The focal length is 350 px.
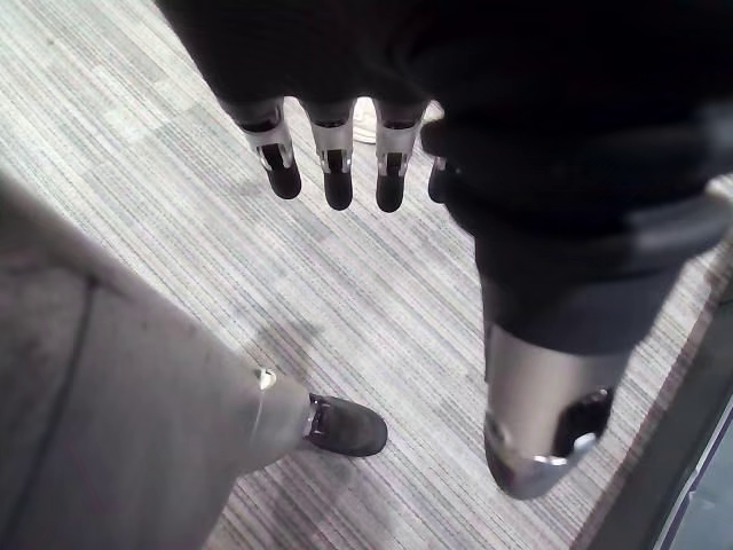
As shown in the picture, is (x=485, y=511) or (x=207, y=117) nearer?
(x=485, y=511)

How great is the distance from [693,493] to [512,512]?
20.6 cm

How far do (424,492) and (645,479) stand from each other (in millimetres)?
300

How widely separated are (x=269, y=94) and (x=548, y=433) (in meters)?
0.12

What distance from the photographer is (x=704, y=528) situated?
1.244 ft

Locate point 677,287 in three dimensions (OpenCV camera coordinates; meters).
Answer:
(0.513, 0.004, 0.597)

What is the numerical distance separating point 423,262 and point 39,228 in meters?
0.50

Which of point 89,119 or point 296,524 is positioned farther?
point 89,119

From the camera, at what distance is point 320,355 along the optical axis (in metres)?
0.51

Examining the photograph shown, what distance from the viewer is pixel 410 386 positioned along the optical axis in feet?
1.67

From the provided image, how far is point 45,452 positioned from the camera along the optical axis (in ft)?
0.36

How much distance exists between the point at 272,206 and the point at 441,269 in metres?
0.30

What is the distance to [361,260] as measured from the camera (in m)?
0.57

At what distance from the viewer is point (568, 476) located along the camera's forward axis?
0.48 meters

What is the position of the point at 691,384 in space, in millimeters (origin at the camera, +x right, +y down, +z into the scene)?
(470, 149, 522)

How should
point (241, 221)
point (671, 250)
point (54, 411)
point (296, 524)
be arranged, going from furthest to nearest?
point (241, 221) > point (296, 524) > point (54, 411) > point (671, 250)

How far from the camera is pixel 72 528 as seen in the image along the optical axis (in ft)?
0.40

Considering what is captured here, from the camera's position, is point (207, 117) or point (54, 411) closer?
point (54, 411)

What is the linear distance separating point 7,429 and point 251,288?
44.1 centimetres

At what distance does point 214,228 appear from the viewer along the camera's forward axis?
0.56 meters

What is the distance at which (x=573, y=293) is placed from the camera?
0.07 meters

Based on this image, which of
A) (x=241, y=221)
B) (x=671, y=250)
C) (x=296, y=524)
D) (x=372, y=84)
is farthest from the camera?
(x=241, y=221)

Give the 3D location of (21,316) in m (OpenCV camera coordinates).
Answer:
(-0.109, 0.010, 0.105)
